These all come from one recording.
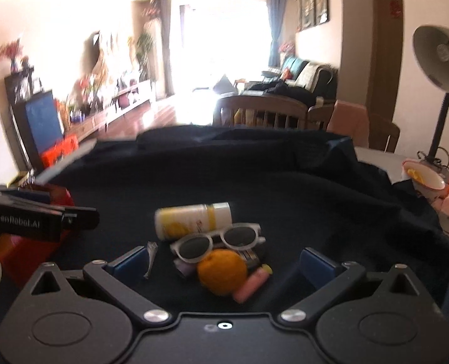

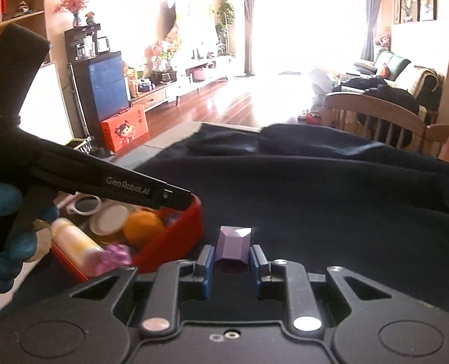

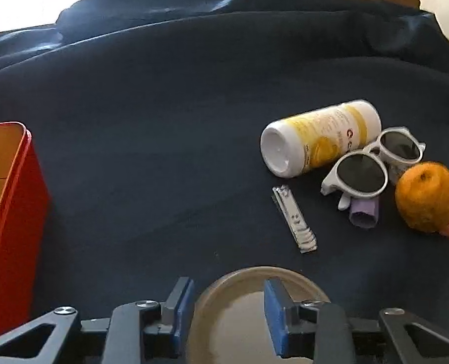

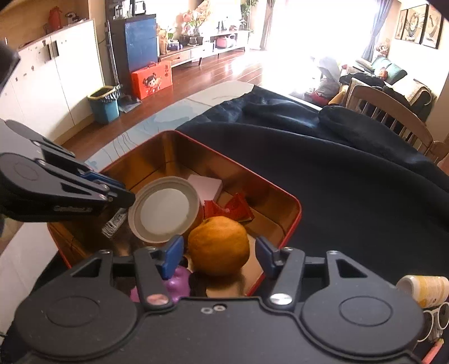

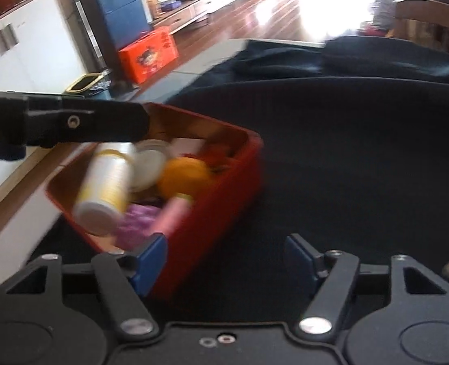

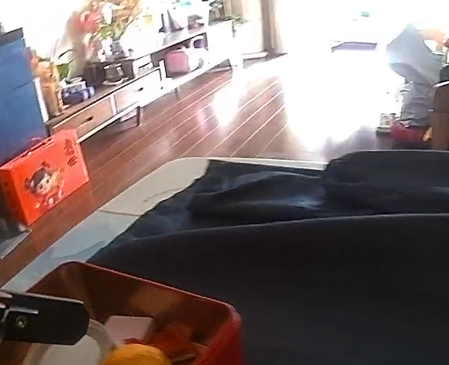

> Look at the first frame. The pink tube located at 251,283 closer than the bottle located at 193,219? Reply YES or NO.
YES
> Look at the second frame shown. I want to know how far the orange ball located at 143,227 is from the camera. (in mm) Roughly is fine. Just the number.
320
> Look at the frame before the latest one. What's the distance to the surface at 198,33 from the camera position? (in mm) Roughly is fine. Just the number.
2874
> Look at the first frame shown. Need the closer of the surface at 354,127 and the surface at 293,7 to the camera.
surface at 354,127
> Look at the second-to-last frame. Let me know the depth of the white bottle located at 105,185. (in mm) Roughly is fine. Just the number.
267
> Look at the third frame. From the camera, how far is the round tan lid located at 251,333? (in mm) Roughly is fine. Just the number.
132
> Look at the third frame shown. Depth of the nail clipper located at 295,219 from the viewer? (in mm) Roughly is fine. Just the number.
259
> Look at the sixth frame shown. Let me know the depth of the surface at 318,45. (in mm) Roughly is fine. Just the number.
4651
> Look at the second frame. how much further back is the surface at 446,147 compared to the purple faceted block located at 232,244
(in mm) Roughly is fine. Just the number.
583
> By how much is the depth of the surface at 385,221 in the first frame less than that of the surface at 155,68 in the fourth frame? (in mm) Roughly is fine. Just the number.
1558
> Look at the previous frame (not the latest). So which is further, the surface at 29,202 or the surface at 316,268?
surface at 29,202
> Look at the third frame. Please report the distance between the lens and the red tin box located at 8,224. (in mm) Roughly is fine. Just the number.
176
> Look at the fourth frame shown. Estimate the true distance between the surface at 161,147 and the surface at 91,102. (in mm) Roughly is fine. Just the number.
1808
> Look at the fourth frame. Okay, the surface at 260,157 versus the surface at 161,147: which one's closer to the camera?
surface at 161,147
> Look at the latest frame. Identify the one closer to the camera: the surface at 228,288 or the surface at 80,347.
surface at 80,347
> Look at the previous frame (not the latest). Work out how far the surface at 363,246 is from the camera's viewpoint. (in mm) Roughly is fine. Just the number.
259
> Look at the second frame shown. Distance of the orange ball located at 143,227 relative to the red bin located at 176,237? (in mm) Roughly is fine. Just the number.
46
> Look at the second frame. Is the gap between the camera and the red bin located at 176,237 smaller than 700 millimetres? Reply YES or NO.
YES
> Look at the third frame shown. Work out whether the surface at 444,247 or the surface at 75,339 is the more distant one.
surface at 444,247
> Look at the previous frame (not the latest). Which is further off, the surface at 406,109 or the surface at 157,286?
surface at 406,109
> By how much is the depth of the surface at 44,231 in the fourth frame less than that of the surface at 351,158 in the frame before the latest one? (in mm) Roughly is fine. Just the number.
133
